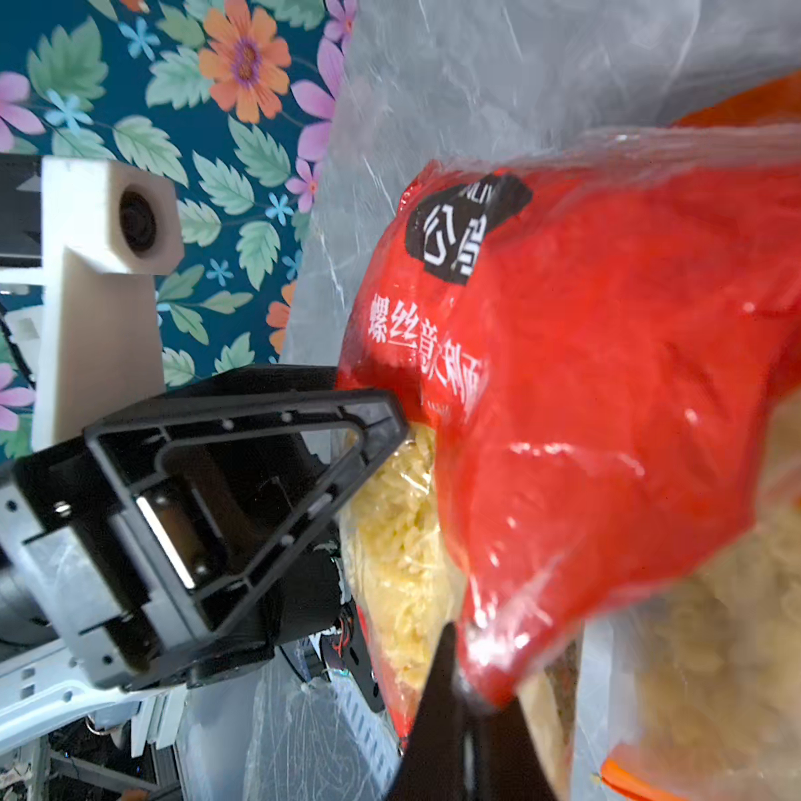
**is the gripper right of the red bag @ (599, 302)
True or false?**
False

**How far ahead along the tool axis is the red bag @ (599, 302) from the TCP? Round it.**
0.01 m

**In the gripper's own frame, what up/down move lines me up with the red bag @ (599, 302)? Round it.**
Up 0.07 m

